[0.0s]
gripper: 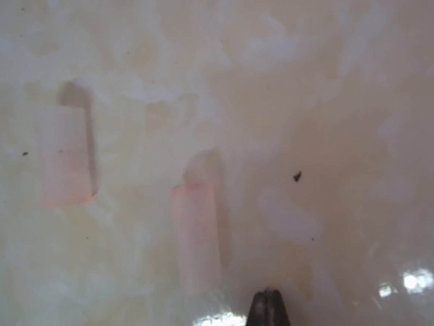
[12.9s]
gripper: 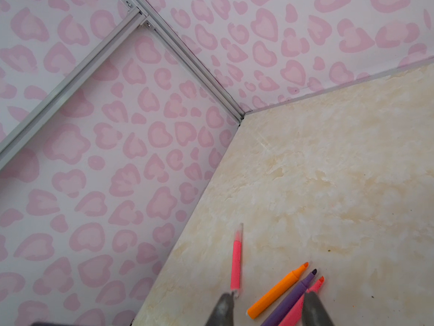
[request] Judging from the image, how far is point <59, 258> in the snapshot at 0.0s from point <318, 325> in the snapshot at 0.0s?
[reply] approximately 4.6 in
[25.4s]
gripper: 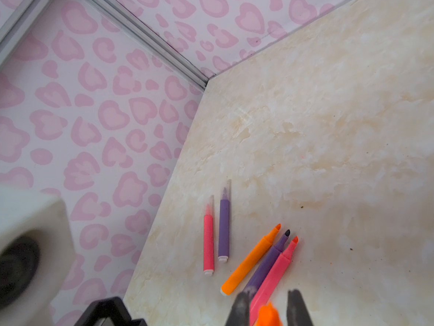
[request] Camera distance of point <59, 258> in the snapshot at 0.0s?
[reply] approximately 5.1 in
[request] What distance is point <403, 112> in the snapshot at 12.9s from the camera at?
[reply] approximately 14.6 in
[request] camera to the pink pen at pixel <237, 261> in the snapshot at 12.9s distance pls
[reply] approximately 18.2 in
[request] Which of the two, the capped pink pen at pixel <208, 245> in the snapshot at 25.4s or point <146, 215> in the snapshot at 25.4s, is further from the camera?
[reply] point <146, 215> in the snapshot at 25.4s
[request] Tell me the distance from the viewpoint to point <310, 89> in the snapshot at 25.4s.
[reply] approximately 15.2 in
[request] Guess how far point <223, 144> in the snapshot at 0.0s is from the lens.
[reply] approximately 3.8 in
